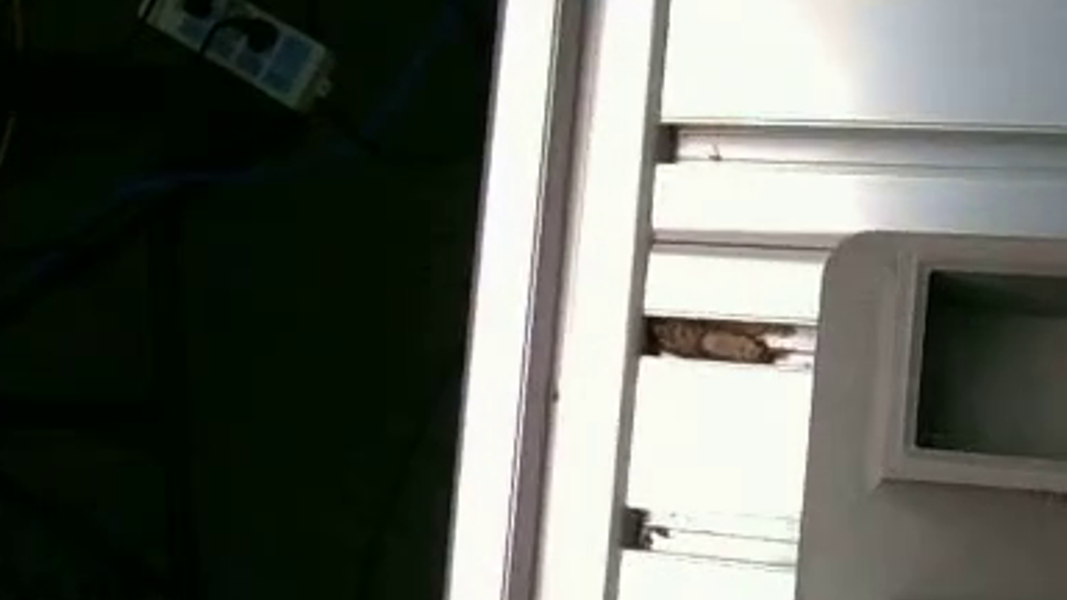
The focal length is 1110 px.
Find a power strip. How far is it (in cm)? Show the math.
Pixel: (293, 68)
Edges: (222, 65), (256, 8)
Size in pixels = √((256 − 222)² + (65 − 8)²) = 66 px
Real size ≈ 6.5 cm
Depth = focal length × real size / size in pixels = 1110 × 6.5 / 66 = 109.3 cm
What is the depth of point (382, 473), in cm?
101.1
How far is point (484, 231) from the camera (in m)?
0.23
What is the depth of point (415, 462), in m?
1.00
